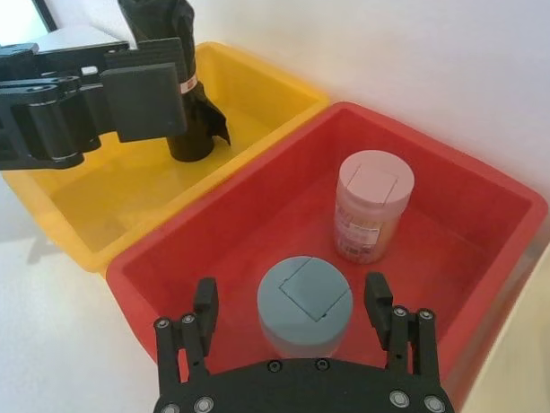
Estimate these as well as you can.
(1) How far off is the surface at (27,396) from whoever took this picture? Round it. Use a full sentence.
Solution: In this image, the depth of the surface at (27,396) is roughly 10in.
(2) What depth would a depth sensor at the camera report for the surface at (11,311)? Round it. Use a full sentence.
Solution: The camera is separated from the surface at (11,311) by 11in.
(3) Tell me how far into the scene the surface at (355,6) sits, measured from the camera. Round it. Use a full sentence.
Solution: The scene depth at the surface at (355,6) is 11in.
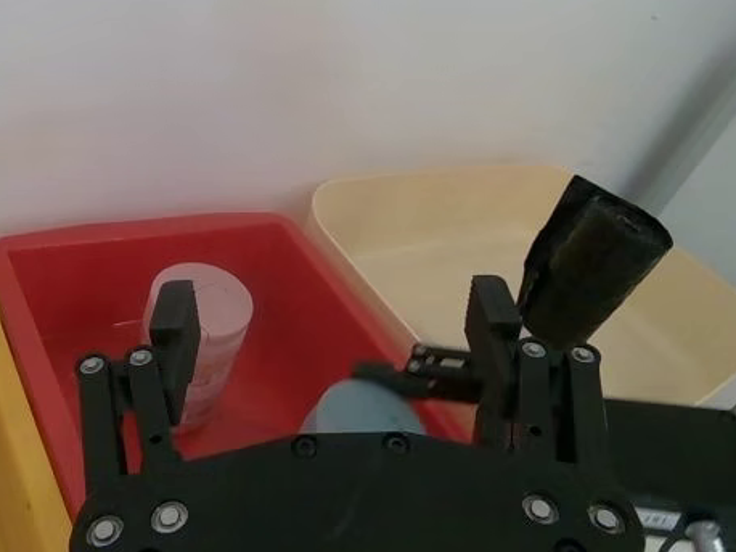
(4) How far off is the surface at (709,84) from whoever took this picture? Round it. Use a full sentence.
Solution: In this image, the depth of the surface at (709,84) is roughly 35in.
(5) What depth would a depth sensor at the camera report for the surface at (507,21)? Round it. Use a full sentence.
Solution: The camera is separated from the surface at (507,21) by 20in.
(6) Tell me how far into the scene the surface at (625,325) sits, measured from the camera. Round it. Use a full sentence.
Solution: The scene depth at the surface at (625,325) is 26in.
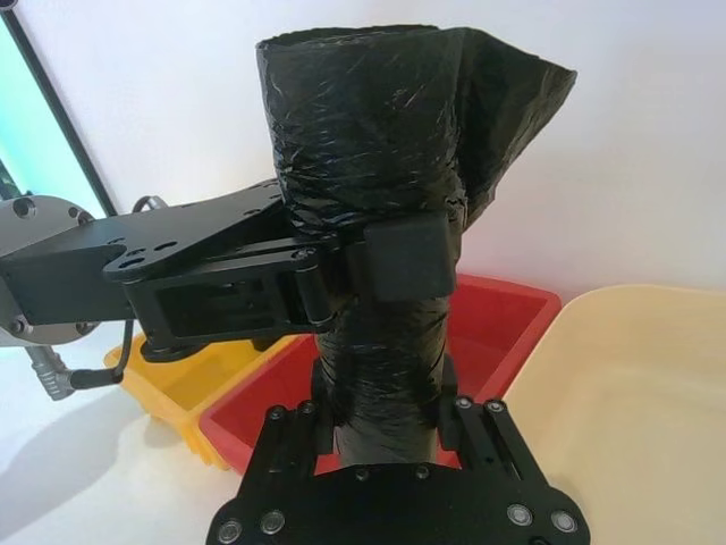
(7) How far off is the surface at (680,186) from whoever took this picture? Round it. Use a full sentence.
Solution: In this image, the depth of the surface at (680,186) is roughly 12in.
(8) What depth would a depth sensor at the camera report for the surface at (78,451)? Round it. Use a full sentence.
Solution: The camera is separated from the surface at (78,451) by 17in.
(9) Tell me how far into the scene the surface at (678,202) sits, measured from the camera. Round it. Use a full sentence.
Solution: The scene depth at the surface at (678,202) is 12in.
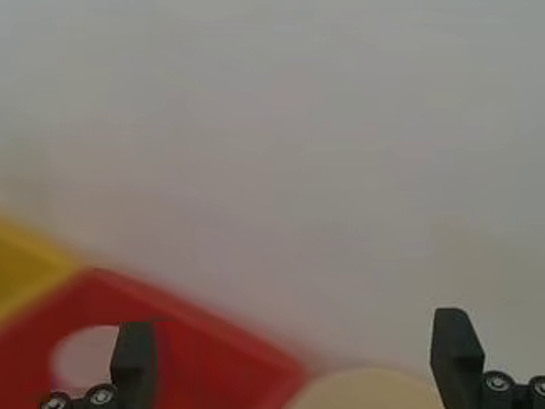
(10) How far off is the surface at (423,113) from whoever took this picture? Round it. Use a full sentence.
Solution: In this image, the depth of the surface at (423,113) is roughly 13in.
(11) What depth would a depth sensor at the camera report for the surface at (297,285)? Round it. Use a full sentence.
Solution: The camera is separated from the surface at (297,285) by 16in.
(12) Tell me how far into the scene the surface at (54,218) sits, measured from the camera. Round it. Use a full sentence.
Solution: The scene depth at the surface at (54,218) is 20in.
